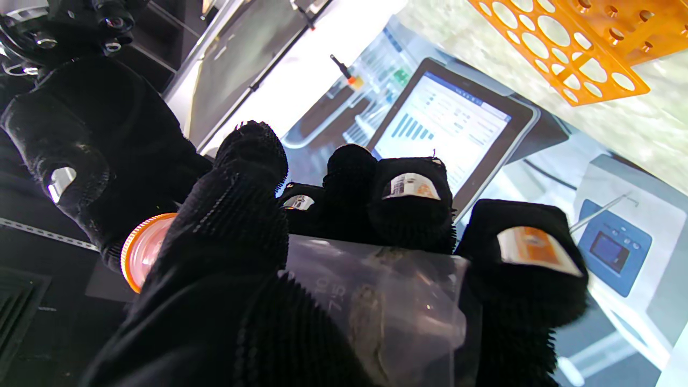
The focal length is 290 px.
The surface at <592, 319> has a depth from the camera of 44.6 centimetres.
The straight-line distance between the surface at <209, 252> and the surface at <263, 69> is 166.2 centimetres.
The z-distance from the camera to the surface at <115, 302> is 245.1 centimetres.
